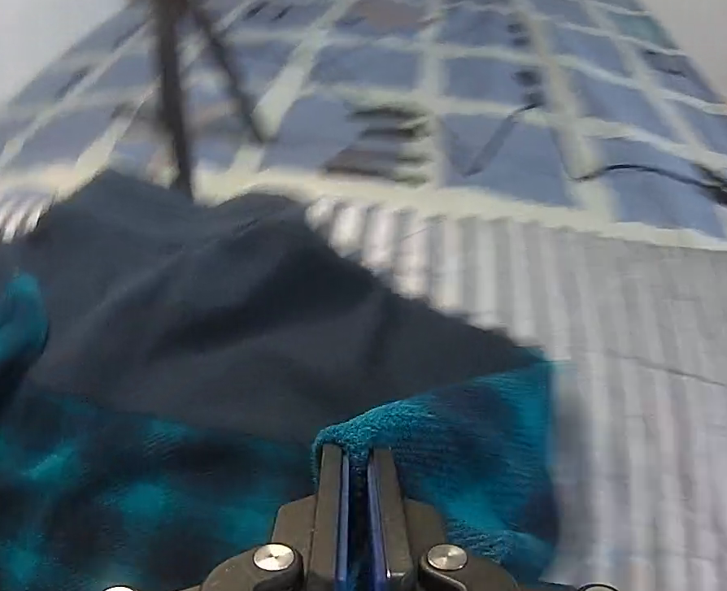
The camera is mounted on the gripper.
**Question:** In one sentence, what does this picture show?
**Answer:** A two-jawed gripper holds a piece of dark and teal fabric over a pale striped surface, with a blurry blue area crossed by light lines beyond it.

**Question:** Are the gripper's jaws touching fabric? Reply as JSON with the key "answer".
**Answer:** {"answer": "yes"}

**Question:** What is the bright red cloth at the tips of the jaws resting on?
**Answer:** The cloth at the jaw tips is teal, not red, and it lies on a pale striped surface.

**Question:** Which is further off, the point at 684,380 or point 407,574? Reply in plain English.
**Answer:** Of the point at 684,380 and point 407,574, the camera is farther from the point at 684,380.

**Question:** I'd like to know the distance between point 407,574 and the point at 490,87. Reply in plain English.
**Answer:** Between point 407,574 and the point at 490,87, the distance is 20.8 in.

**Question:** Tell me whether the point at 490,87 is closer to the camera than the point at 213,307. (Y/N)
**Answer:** N

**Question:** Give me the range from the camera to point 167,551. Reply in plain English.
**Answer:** The depth at point 167,551 is 7.8 in.

